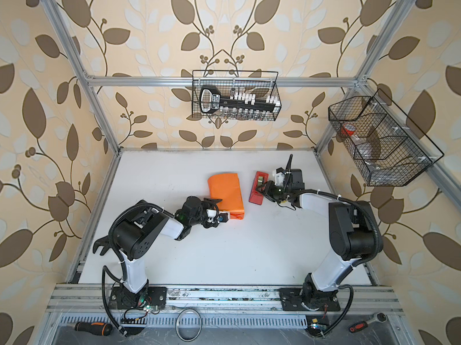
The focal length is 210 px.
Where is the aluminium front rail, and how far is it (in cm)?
(62, 299), 76.8 cm
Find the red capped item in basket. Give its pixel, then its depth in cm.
(347, 128), 89.3 cm
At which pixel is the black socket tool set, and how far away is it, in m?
(211, 101), 0.858 m
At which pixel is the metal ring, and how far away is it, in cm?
(177, 317), 67.8 cm
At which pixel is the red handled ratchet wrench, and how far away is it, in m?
(381, 317), 0.708 m
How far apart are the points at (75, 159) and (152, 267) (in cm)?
55.2
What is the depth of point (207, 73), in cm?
91.7
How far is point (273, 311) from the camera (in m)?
0.734
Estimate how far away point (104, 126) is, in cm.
112.7
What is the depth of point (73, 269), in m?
0.874
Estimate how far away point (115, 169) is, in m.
1.161
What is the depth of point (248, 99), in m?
0.835
